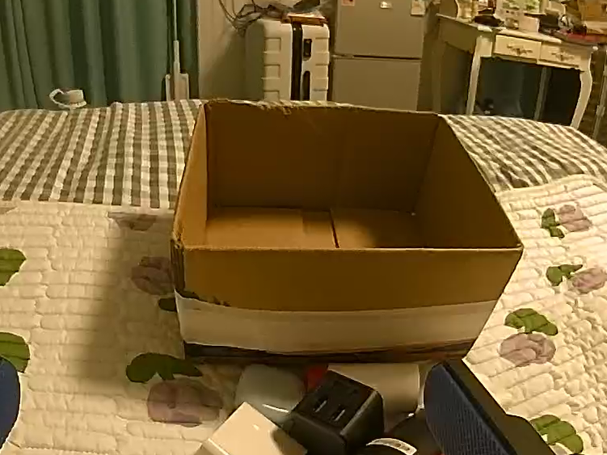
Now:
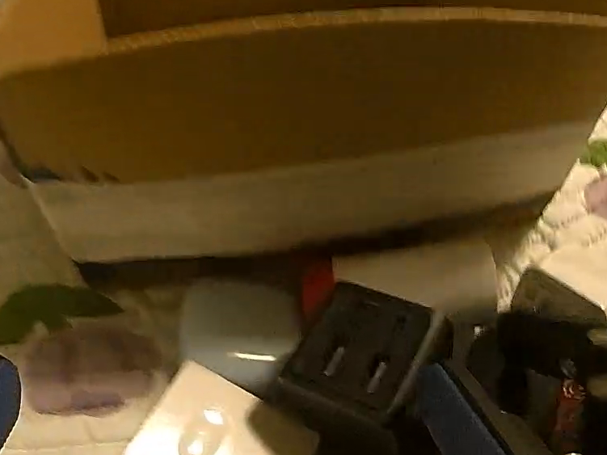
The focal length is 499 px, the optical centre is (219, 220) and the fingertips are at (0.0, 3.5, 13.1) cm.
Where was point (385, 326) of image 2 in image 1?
[347, 392]
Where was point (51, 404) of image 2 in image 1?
[161, 417]
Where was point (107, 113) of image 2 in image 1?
[234, 277]
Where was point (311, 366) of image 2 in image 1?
[308, 408]
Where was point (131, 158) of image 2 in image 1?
[240, 297]
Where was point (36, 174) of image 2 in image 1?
[188, 295]
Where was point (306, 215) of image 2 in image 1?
[321, 337]
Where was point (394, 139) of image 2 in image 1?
[369, 305]
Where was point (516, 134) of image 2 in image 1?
[447, 307]
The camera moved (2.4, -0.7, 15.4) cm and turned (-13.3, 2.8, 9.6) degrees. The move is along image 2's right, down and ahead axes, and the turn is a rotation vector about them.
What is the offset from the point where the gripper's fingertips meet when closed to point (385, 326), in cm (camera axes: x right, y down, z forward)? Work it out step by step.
Same point in image 1: (347, 392)
Lens distortion: too large to triangulate
Depth by eye ≈ 13.2 cm
Right of the camera ≈ 4.7 cm
Down from the camera ≈ 3.0 cm
Offset = (right, down, depth) - fingertips = (4.7, 3.0, 13.2) - (0.0, 3.5, 13.1) = (4.7, -0.5, 0.1) cm
Between the fingers? maybe
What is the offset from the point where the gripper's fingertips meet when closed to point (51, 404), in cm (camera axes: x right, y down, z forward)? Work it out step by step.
Same point in image 1: (161, 417)
Lens distortion: too large to triangulate
Depth by eye ≈ 16.1 cm
Right of the camera ≈ -5.9 cm
Down from the camera ≈ 6.5 cm
Offset = (right, down, depth) - fingertips = (-5.9, 6.5, 16.1) - (0.0, 3.5, 13.1) = (-5.9, 3.0, 3.0) cm
Between the fingers? no
